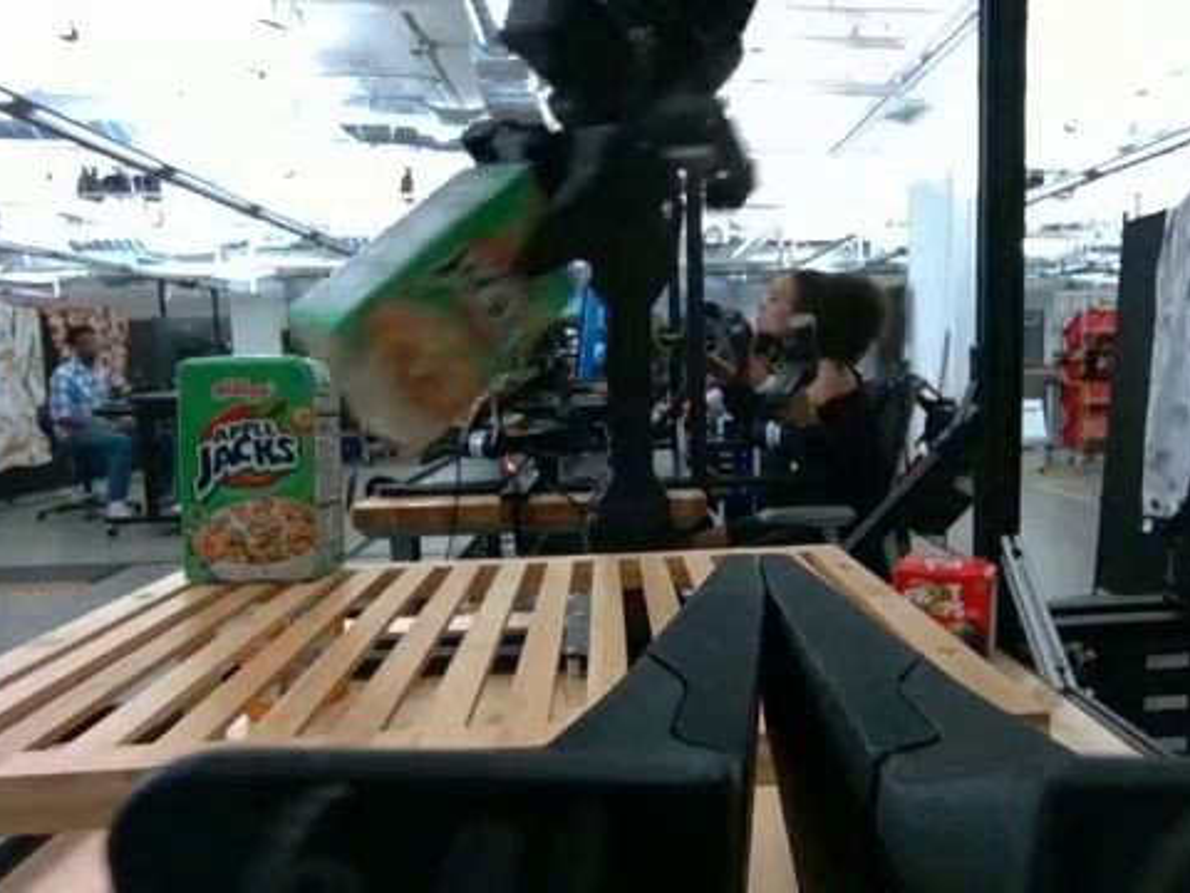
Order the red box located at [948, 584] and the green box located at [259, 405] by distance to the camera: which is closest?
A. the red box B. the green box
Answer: B.
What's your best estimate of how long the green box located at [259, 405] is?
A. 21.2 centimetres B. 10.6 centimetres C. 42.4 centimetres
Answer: B.
